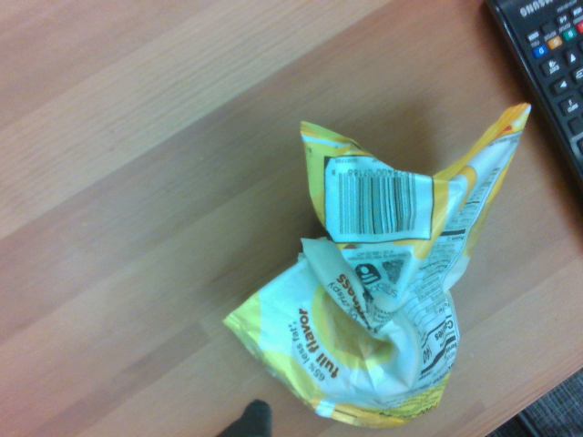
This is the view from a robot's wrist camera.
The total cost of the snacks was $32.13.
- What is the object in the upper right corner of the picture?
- It is a black Samsung remote control.
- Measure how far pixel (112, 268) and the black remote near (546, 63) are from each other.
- They're about 24.6 centimeters apart.
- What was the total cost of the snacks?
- The total cost of the snacks was $32.13.
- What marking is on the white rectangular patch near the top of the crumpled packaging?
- It has a barcode made of dark vertical lines.
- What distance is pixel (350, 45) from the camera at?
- Depth: 29.2 centimeters.
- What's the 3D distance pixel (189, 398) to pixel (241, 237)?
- About 9.1 centimeters, straight-line.
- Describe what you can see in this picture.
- A crumpled yellow and white snack bag lies on a wooden surface, with part of a black remote control at the upper right and a dark tip poking in at the bottom edge.
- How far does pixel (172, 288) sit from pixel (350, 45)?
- Best guess: 15.8 centimeters.
